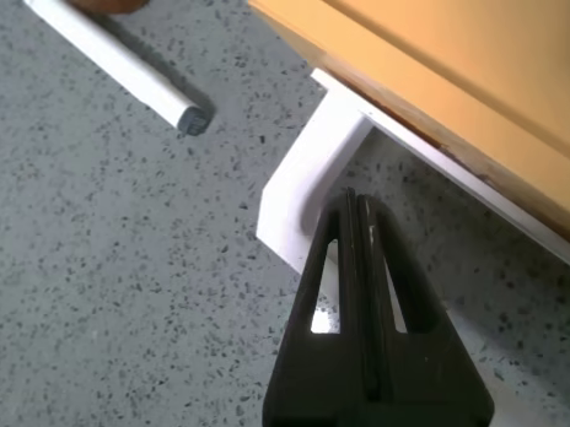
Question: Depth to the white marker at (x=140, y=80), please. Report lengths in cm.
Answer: ~18 centimetres

